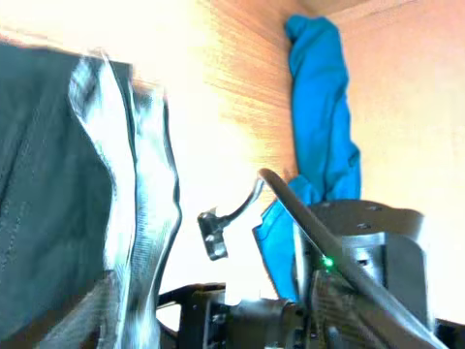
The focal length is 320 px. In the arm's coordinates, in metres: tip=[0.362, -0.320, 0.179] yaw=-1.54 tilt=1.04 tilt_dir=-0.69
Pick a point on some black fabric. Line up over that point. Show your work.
Black fabric: at (10, 182)
Spot straight below the gripper: (15, 266)
Gap right in the image: about -0.013 m
Gap up in the image: about 0.057 m
Image right, in the arm's axes = (cos(yaw), sin(yaw)) = (cos(-1.54), sin(-1.54)) = (0.031, -1.000)
Image up, in the arm's axes = (-sin(yaw), cos(yaw)) = (1.000, 0.031)
Move = gap right * image right + gap up * image up = -0.013 * (0.031, -1.000) + 0.057 * (1.000, 0.031) = (0.057, 0.015) m
Goal = tip + move = (0.362, -0.320) + (0.057, 0.015) = (0.419, -0.305) m
Length of the move = sqrt(0.057^2 + 0.015^2) = 0.059 m
Lined up before moving (within 0.02 m)? 0.059 >= 0.02, so no
